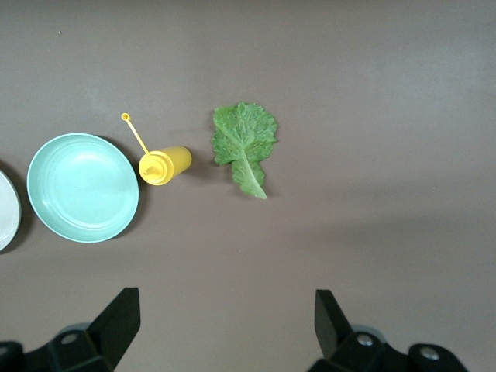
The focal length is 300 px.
Laterally, the leaf seen at 243,139 lies away from the gripper tips by 0.4cm right.
Measured along the approach axis, the fingertips are short of the leaf seen at 243,139 by 36.8cm.
